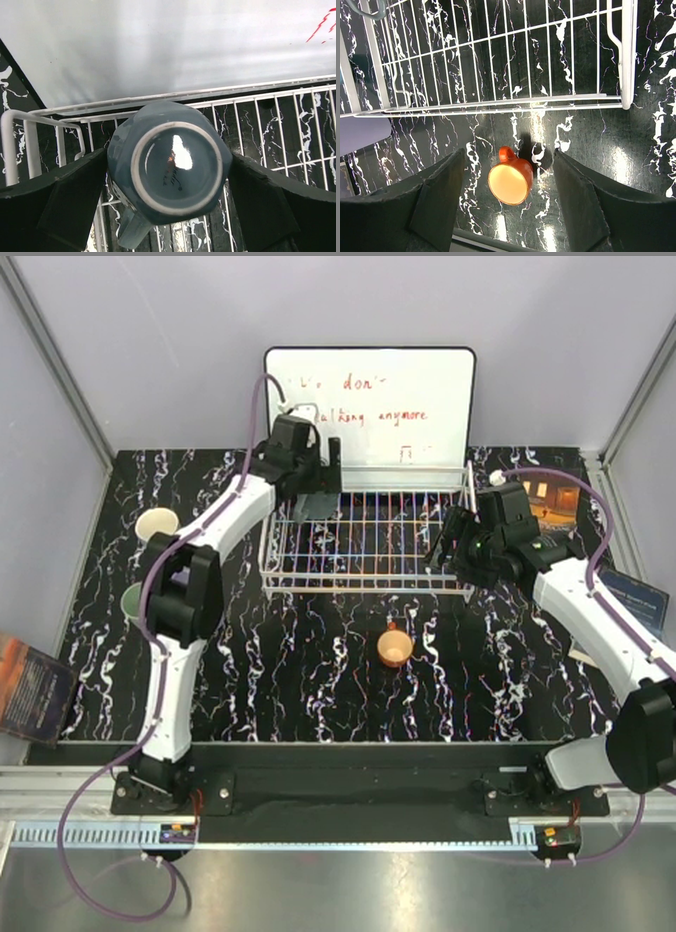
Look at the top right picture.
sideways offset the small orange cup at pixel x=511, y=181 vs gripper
3 mm to the right
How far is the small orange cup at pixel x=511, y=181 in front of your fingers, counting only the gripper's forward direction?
48 mm
